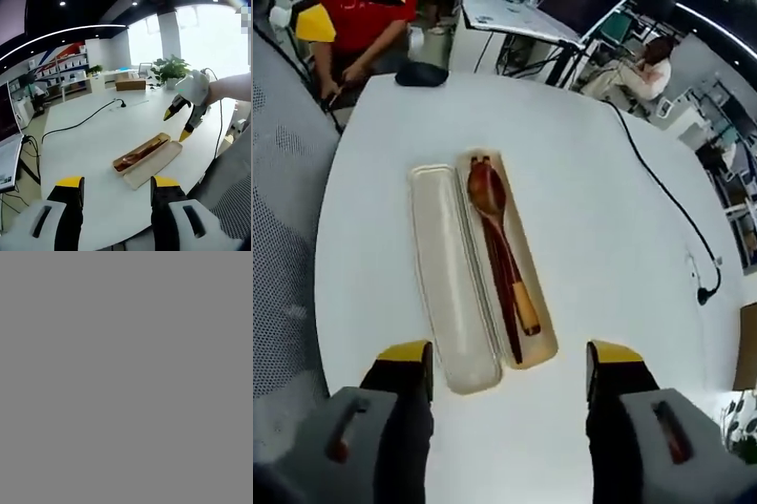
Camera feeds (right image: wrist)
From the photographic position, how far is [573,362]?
21.0cm

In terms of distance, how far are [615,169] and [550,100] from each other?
197mm

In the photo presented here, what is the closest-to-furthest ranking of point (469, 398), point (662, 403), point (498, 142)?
point (662, 403) → point (469, 398) → point (498, 142)

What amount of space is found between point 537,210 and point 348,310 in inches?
9.22

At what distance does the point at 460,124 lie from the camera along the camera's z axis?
27.9 cm

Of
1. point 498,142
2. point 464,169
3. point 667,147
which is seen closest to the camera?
point 464,169

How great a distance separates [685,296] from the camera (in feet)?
0.985

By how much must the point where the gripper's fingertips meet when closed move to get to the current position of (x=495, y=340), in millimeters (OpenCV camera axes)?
(-20, 31, 67)

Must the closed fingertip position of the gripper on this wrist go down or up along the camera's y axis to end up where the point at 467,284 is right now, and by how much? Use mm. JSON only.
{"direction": "up", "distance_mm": 20}

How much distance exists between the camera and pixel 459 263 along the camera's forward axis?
0.213 metres

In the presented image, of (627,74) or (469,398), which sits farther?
(627,74)

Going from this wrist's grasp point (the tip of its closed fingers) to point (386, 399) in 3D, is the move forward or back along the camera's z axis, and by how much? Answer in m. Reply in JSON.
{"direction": "back", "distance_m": 0.071}

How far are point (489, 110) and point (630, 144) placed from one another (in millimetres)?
335

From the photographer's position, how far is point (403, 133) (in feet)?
0.813

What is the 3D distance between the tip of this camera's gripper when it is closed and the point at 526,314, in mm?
76

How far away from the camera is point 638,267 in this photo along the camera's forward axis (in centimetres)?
28.2

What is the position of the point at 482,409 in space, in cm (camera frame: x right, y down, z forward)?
(-2.1, 14.8, 17.0)

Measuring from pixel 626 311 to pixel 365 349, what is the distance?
29.9cm

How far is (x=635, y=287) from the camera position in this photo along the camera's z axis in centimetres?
26.8

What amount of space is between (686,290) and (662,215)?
6.01 inches

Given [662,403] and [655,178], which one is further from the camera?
[655,178]

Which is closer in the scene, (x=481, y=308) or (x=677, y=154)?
(x=481, y=308)

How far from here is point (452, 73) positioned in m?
0.329

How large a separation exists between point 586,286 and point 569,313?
0.040 metres

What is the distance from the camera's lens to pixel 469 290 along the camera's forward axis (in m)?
0.207

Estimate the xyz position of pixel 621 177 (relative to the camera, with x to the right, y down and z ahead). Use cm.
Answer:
(21.0, -13.1, 34.3)

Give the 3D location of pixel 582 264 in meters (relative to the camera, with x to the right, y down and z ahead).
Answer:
(0.092, 0.016, 0.253)
